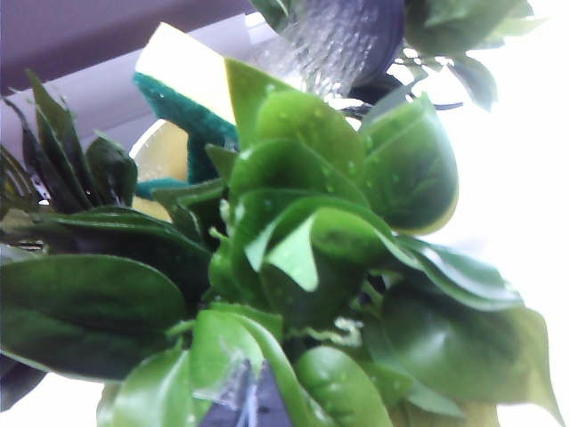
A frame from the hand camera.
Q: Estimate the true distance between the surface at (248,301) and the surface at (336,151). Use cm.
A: about 5.1 cm
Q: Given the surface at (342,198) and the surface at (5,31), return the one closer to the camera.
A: the surface at (342,198)
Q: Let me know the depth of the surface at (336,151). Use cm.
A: about 11.9 cm
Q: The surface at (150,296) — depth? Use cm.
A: about 12.8 cm
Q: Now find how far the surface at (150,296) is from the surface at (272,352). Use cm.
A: about 4.7 cm
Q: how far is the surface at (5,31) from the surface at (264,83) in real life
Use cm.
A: about 40.5 cm
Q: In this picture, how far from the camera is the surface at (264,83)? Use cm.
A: about 11.4 cm
